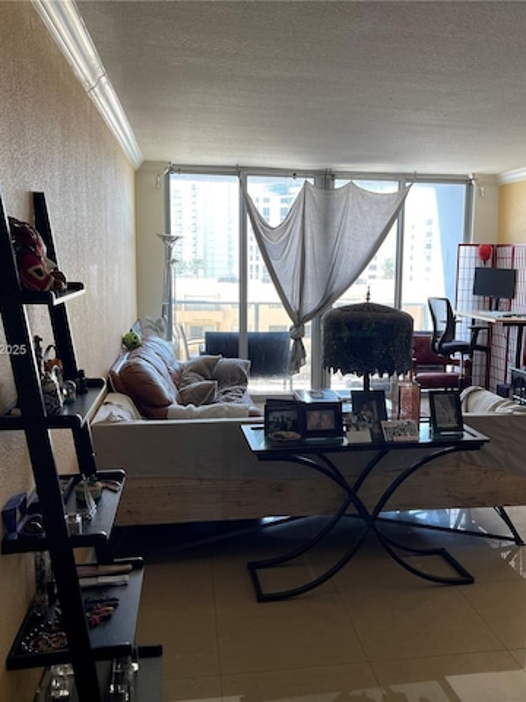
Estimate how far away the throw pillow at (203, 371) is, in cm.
585.2
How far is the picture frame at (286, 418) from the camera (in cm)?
308.8
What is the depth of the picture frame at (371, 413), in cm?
317.4
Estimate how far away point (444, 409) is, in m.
3.277
